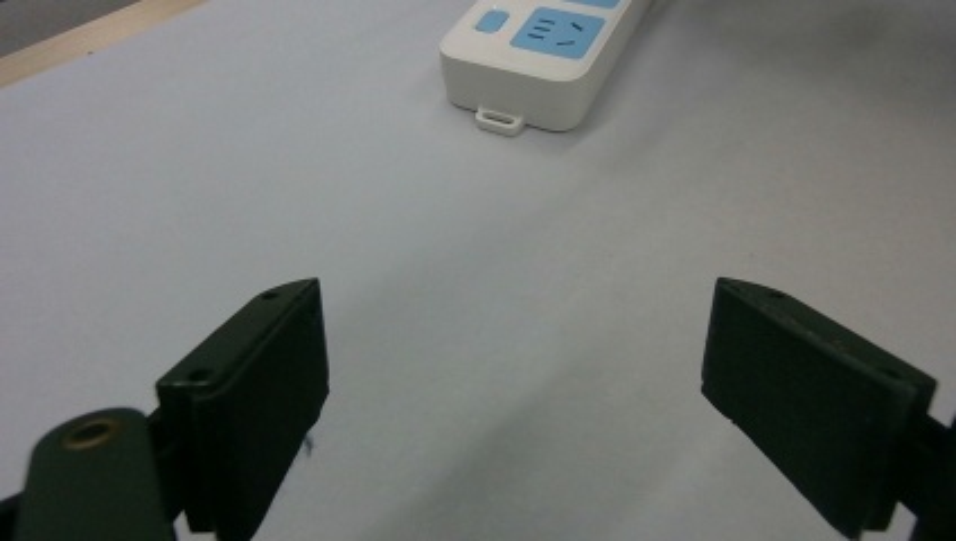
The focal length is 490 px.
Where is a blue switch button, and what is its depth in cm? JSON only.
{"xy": [490, 25], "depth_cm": 22.6}
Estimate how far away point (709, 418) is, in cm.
14.8
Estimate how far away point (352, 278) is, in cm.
18.9
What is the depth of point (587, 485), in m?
0.141
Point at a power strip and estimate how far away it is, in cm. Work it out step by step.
Location: (528, 50)
Endpoints: (443, 67), (612, 67)
Apparent size = 612 - 443 = 169 px
Physical size ~ 7.7 cm
Distance from the camera = focal length * physical size / apparent size = 490 * 7.7 / 169 = 22.3 cm
